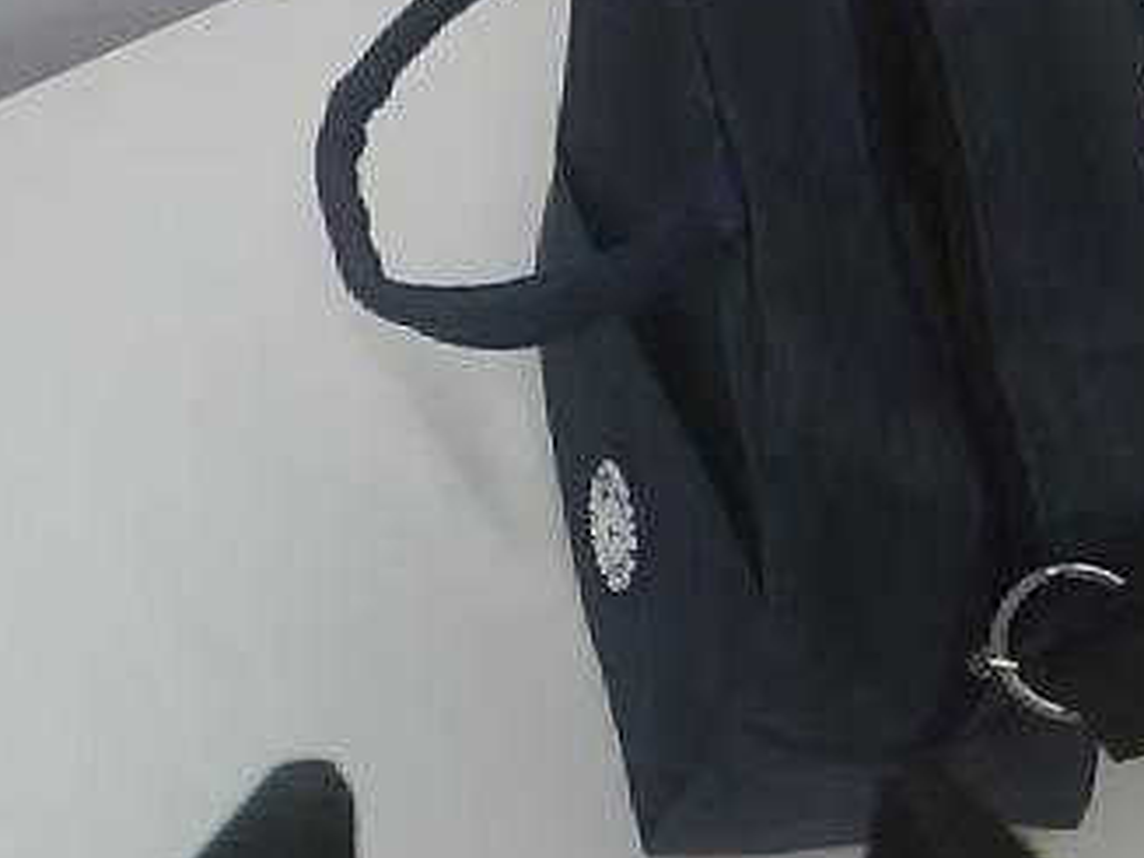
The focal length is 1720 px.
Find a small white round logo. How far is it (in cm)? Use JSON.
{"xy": [610, 485], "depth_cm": 44.4}
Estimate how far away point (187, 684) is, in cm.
48.1
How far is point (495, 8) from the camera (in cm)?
63.2
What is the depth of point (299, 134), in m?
0.602
